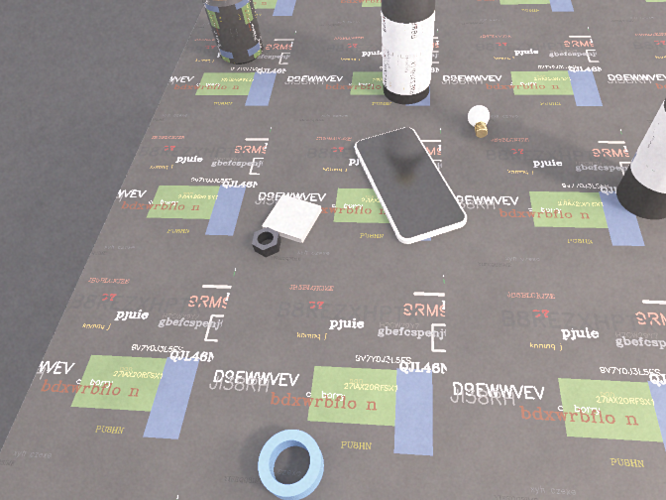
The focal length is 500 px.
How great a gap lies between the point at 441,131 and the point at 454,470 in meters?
0.382

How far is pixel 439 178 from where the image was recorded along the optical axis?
0.545 metres

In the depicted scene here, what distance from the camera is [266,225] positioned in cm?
53.2

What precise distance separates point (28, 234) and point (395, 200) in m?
1.738

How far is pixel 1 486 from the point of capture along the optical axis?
1.366 feet

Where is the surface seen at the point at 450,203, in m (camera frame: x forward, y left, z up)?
(0.523, -0.124, 0.049)

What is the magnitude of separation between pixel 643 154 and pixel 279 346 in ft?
1.267

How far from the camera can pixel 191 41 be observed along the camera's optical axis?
2.487ft

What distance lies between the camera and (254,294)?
1.623ft

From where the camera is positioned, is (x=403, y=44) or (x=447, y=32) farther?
(x=447, y=32)

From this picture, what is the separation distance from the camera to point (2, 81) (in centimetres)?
239.7

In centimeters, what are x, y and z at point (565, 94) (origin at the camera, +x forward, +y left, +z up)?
(61.4, -29.2, 19.5)

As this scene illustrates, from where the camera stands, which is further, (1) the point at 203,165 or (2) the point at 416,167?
(1) the point at 203,165

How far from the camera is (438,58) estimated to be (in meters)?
0.680

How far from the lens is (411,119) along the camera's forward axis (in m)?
0.615

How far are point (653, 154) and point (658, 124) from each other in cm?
2.8
